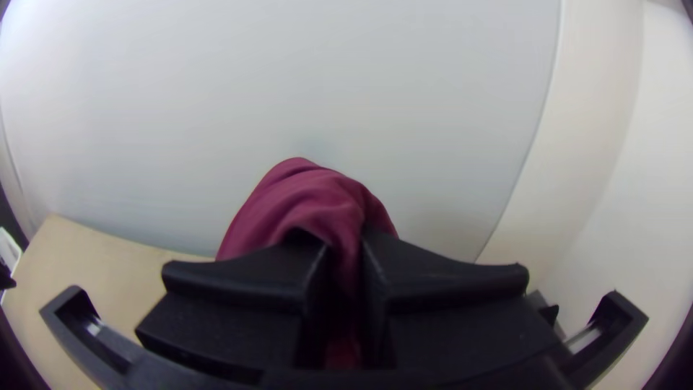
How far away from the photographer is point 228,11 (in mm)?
291

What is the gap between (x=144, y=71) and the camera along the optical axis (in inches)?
11.73

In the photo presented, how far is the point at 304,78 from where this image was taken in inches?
14.51

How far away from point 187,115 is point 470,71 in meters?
0.518

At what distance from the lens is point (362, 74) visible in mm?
381

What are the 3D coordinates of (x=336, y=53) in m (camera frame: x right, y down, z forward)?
(-0.017, -0.174, 0.358)

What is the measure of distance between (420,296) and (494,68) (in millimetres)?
516

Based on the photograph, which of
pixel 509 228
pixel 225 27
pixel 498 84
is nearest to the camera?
pixel 225 27

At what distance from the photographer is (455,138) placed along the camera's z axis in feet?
1.540

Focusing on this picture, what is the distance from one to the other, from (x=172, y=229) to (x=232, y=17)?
46.3 centimetres

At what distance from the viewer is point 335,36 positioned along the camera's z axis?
0.344 meters

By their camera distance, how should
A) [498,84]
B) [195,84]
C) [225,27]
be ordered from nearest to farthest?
[225,27]
[195,84]
[498,84]

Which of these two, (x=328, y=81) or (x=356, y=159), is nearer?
(x=328, y=81)

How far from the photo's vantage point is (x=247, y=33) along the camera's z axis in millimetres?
317

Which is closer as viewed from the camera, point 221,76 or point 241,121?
point 221,76

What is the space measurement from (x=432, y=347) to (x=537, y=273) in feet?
2.507

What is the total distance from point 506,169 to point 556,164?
14.7 cm

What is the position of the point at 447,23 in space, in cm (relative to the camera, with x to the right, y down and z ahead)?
(17.5, -24.7, 35.5)

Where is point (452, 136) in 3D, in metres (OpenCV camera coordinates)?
(0.213, -0.058, 0.466)

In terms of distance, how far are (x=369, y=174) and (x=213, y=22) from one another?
0.387 m

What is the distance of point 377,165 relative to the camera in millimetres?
469

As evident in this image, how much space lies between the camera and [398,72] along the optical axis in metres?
0.389
